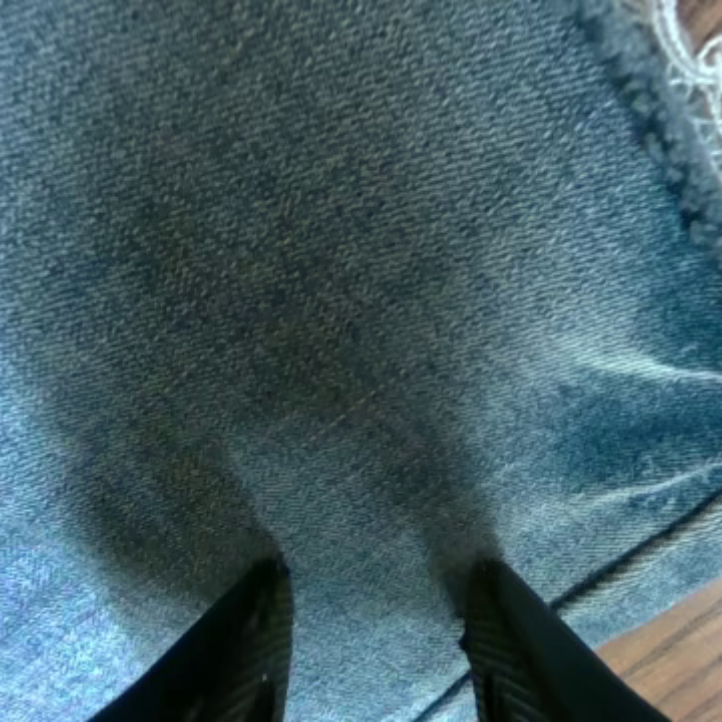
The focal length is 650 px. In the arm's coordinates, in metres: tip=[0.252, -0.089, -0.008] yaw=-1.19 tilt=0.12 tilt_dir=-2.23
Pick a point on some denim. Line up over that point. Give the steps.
Denim: at (243, 279)
Going straight down, the gripper lands at: (375, 586)
Gap right in the image ≈ -0.015 m
Gap up in the image ≈ 0.049 m
Image right, in the arm's axes = (cos(yaw), sin(yaw)) = (cos(-1.19), sin(-1.19)) = (0.372, -0.928)
Image up, in the arm's axes = (-sin(yaw), cos(yaw)) = (0.928, 0.372)
Move = gap right * image right + gap up * image up = -0.015 * (0.372, -0.928) + 0.049 * (0.928, 0.372) = (0.040, 0.032) m
Target = tip + move = (0.252, -0.089) + (0.040, 0.032) = (0.292, -0.057) m
Length of the move = sqrt(0.040^2 + 0.032^2) = 0.051 m
Lined up before moving (within 0.02 m)? 0.051 >= 0.02, so no
